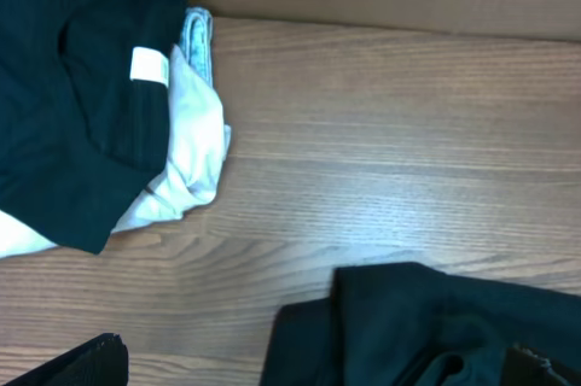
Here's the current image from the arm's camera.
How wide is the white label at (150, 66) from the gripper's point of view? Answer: 29 millimetres
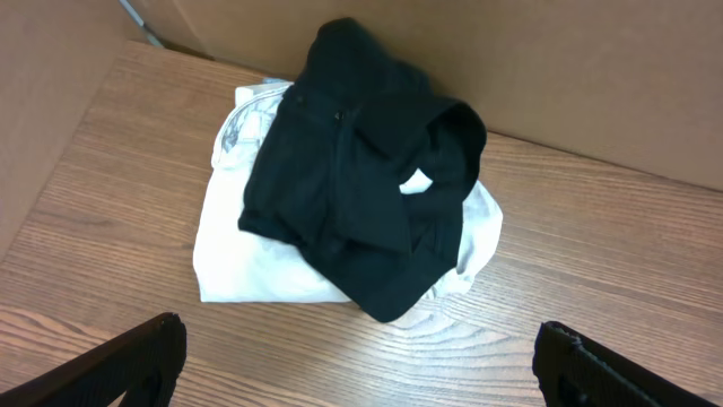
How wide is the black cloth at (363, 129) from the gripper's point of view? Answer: 213 millimetres
